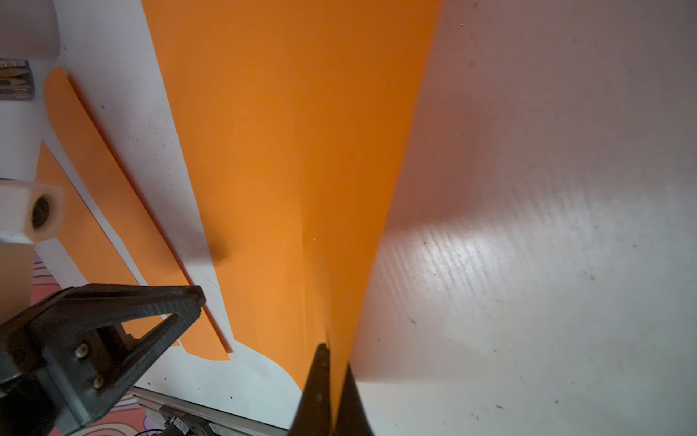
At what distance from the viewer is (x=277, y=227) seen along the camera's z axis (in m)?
0.162

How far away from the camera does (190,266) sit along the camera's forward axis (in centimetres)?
24.8

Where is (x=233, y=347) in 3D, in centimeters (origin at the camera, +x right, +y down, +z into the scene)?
(-11.5, 13.5, 27.1)

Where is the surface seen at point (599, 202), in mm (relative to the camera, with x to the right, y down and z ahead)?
(95, -5, 87)

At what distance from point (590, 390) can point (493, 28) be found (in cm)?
15.3

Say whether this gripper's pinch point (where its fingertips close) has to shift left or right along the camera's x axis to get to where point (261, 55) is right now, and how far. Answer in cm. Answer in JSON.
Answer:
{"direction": "left", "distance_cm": 3.7}

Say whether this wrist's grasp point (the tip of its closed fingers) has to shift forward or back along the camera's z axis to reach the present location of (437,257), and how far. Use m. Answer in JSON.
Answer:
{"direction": "forward", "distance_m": 0.029}

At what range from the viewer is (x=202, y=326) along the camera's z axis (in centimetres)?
28.5

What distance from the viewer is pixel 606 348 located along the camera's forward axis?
104 mm

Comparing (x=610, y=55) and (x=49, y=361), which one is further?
(x=49, y=361)

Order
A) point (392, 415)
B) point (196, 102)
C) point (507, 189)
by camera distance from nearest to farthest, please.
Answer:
point (507, 189), point (196, 102), point (392, 415)

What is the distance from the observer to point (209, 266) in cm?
22.9

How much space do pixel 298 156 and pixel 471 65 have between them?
8.4 centimetres

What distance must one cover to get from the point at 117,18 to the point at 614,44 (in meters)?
0.257

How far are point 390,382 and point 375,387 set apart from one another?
0.016 m

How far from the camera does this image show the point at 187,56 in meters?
0.143

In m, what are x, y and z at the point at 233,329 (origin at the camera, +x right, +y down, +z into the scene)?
(-0.107, 0.109, 0.255)

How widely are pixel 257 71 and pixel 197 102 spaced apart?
0.187ft

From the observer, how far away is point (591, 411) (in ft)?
0.383

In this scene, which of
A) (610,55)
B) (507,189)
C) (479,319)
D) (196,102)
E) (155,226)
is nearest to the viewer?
(610,55)

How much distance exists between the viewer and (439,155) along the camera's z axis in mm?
105

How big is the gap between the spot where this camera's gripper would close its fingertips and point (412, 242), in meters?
0.064

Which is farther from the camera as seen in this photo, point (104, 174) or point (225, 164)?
point (104, 174)

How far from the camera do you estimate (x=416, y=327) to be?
0.147m

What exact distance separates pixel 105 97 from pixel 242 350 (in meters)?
0.252

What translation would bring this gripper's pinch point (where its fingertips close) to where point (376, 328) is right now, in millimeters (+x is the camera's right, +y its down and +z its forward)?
(26, 18, 66)
